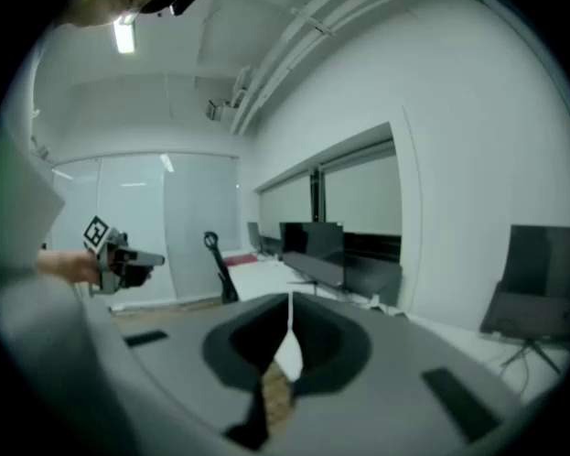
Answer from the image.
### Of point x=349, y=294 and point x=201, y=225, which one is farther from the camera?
Point x=201, y=225, it's more distant.

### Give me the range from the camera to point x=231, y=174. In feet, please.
It's roughly 7.4 feet from the lens.

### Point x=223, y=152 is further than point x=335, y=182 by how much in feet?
The gap is 3.3 feet.

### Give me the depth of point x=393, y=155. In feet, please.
The depth is 2.3 feet.

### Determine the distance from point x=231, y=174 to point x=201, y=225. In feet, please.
It's about 3.3 feet.

